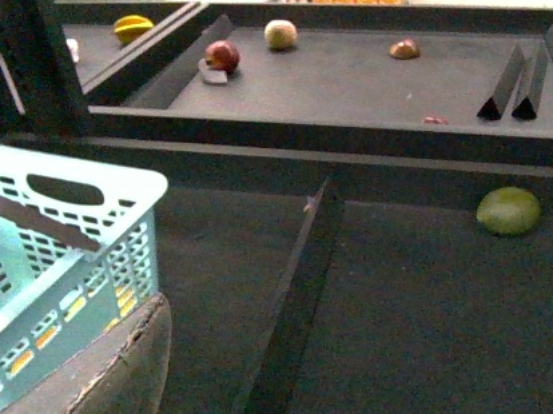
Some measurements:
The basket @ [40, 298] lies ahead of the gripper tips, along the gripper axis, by 23.8 cm.
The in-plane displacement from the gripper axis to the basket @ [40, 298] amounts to 24.4 cm left and 20.3 cm down.
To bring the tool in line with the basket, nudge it left.
